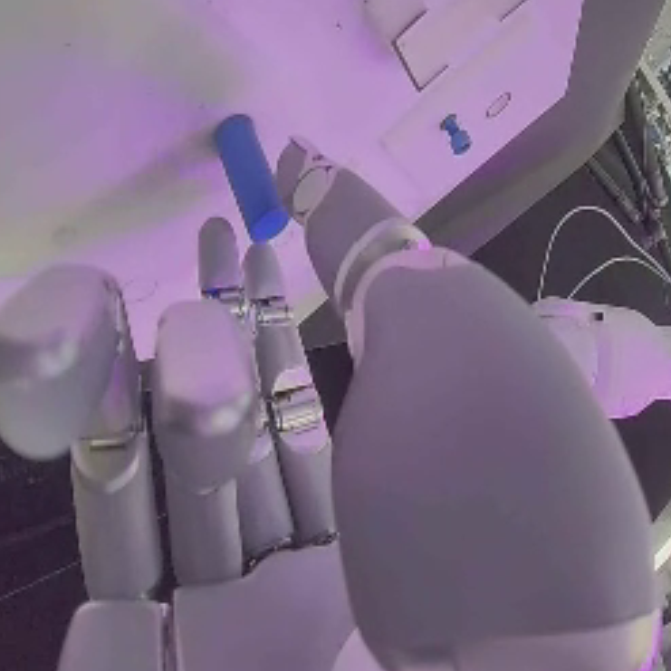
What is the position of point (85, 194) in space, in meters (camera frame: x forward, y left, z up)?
(0.127, 0.103, 0.045)

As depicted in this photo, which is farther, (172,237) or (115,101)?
(172,237)

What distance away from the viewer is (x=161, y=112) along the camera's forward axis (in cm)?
12.0

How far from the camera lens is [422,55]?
137mm

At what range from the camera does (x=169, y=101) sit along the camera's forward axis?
11.8cm

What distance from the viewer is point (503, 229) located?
68.6 centimetres

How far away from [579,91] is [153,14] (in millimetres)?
396

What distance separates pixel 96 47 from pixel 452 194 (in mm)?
337

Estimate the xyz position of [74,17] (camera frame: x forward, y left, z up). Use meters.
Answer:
(0.074, 0.076, 0.071)

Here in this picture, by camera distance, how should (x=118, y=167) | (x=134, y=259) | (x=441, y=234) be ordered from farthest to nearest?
(x=441, y=234), (x=134, y=259), (x=118, y=167)

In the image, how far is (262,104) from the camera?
0.472ft

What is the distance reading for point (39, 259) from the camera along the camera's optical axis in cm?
13.6

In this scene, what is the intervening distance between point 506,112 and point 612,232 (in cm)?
57.0

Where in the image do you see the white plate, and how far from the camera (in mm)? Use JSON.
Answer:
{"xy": [104, 1], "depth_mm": 76}

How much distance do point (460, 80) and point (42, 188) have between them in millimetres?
215

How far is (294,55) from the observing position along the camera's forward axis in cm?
13.0

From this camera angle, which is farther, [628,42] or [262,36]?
[628,42]

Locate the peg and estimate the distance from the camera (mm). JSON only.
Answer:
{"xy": [248, 177], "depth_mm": 127}

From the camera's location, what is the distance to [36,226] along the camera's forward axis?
0.122 meters
